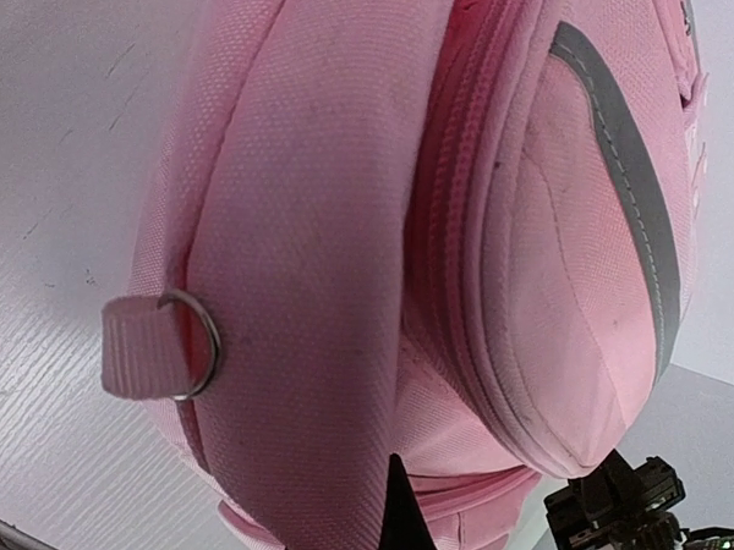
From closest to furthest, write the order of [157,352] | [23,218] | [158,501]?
[157,352]
[23,218]
[158,501]

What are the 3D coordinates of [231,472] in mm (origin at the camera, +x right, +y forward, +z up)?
(-25, 69, -37)

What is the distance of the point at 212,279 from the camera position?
0.238 feet

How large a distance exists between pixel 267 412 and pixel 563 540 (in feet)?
0.925

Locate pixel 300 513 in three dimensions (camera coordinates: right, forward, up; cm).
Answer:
(-1.2, 6.6, -4.3)

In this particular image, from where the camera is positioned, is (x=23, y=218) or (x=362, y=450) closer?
(x=362, y=450)

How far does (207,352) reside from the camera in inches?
2.77

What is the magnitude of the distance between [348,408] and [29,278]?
0.136 m

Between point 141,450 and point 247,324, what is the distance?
14.6cm

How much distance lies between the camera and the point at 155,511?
0.175 metres

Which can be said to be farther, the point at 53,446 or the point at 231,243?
the point at 53,446

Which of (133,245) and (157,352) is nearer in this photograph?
(157,352)

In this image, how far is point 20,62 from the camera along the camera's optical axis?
0.327 feet

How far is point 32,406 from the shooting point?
13.0cm

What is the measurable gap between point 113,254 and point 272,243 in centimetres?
10.8

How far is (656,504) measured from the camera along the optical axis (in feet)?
0.673

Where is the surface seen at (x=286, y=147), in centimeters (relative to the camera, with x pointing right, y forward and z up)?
(-1.4, 7.2, 2.3)

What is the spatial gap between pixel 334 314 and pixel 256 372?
1.7 cm

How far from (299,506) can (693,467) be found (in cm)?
96.3

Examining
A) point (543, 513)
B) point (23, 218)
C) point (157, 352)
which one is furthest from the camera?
point (543, 513)

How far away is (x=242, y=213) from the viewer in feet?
0.237

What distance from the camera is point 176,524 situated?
0.184m

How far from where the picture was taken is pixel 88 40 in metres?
0.114
